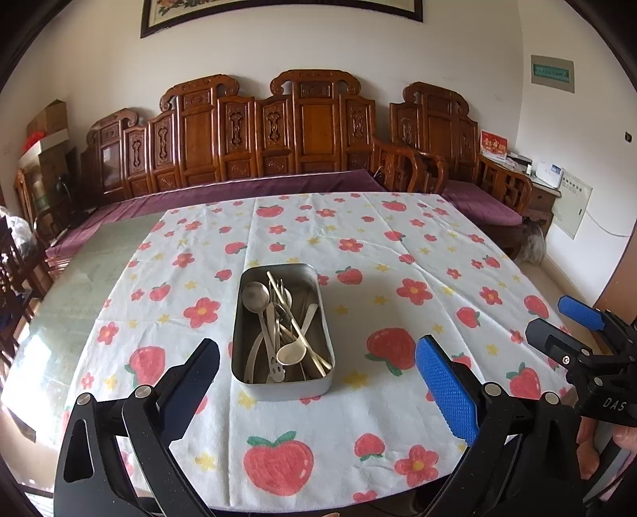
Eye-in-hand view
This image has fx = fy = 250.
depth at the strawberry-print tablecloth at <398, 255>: 518 mm
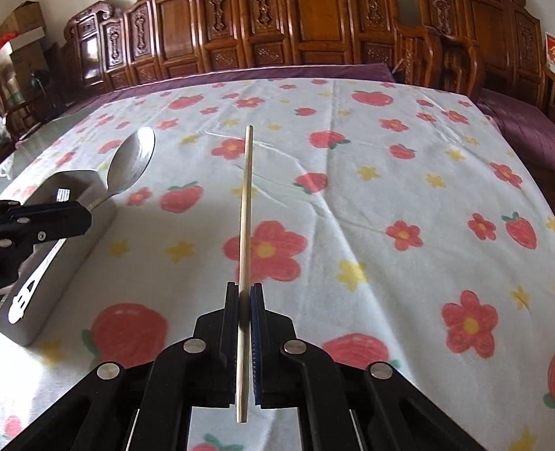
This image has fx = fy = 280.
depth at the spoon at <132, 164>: 162 mm
